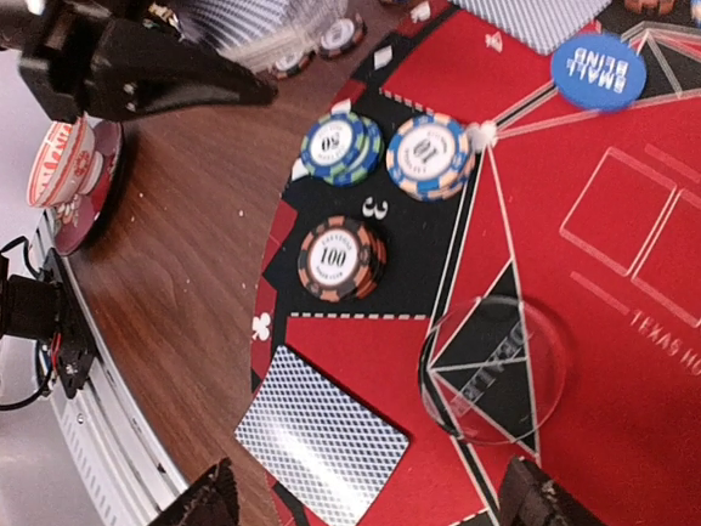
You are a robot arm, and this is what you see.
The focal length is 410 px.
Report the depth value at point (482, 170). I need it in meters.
0.181 m
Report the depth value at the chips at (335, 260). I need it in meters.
0.193 m
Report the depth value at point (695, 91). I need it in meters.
0.133 m
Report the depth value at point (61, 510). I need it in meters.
0.307 m
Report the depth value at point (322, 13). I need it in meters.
0.124 m
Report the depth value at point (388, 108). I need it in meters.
0.216 m
